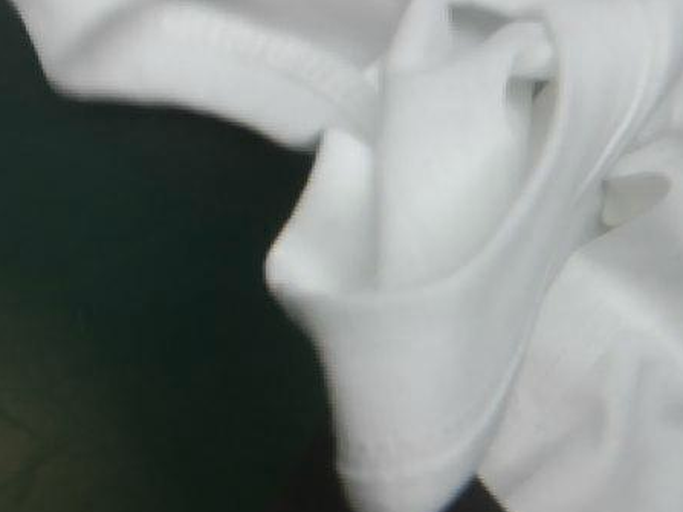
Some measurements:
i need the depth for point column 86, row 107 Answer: 206 millimeters.
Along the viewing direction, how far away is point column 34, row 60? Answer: 202 millimeters.
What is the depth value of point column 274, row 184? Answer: 213 millimeters.
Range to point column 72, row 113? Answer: 206 millimeters.
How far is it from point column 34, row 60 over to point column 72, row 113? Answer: 16 millimeters.
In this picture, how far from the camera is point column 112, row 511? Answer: 223 millimeters.
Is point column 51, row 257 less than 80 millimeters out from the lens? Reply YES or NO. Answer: NO.
